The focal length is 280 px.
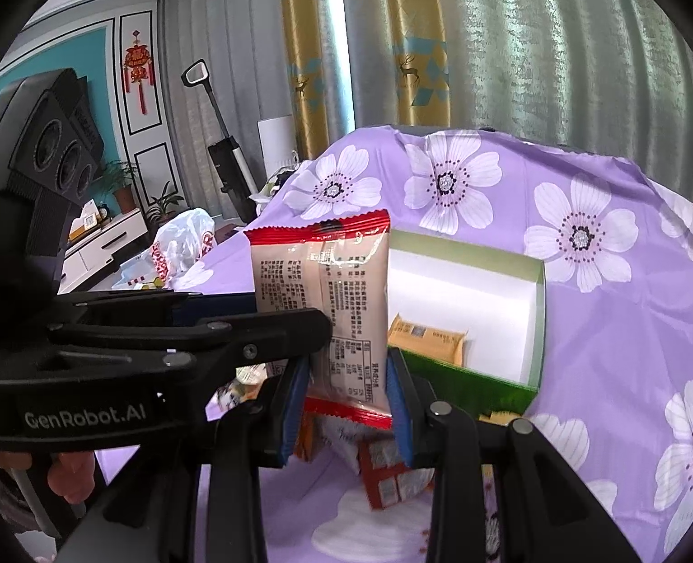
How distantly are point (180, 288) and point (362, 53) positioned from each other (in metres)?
1.05

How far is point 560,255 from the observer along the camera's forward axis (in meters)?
0.40

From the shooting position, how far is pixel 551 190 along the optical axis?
15.78 inches

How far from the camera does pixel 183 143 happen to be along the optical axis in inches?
72.05

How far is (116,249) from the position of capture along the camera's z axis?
1.55 metres

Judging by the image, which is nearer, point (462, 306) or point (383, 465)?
point (383, 465)

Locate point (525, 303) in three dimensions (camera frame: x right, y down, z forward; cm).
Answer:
(24.8, 3.0, 32.6)

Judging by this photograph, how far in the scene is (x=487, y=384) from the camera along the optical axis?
182 millimetres

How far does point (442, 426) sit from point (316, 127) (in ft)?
4.39

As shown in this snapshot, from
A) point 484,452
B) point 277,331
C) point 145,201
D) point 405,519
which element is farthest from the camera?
point 145,201

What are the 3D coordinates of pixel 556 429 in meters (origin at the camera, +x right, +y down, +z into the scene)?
(0.198, 0.139, 0.177)

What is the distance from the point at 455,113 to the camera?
837 millimetres

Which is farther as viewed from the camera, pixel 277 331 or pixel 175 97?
pixel 175 97

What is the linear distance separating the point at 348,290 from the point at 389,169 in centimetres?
57.6

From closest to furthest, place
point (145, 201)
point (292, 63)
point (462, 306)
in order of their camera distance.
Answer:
point (462, 306) → point (292, 63) → point (145, 201)

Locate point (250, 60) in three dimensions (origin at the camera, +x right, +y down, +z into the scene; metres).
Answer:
(-0.529, -1.216, 1.095)

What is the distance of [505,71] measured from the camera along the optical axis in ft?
2.02

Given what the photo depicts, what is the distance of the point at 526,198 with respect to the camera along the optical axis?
43.6 centimetres

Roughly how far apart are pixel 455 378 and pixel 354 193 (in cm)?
56.9

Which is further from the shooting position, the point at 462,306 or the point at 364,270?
the point at 462,306

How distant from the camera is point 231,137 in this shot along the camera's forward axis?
1.20 metres

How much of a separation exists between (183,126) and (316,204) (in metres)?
1.96

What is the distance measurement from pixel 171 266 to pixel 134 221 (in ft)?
4.77
